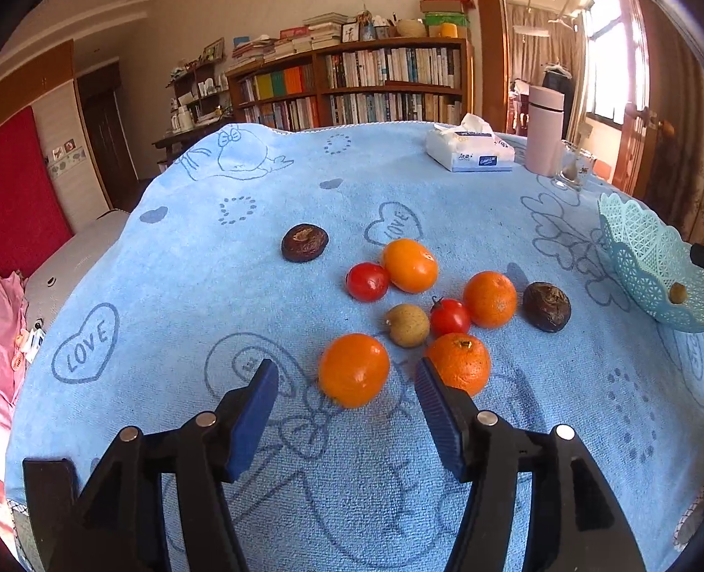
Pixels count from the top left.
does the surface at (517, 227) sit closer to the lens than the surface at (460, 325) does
no

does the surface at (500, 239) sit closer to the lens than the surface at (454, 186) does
yes

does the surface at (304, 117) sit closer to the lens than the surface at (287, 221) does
no

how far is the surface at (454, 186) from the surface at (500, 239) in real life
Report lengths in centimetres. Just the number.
11.9

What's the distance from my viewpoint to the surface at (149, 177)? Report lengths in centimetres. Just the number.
336.2

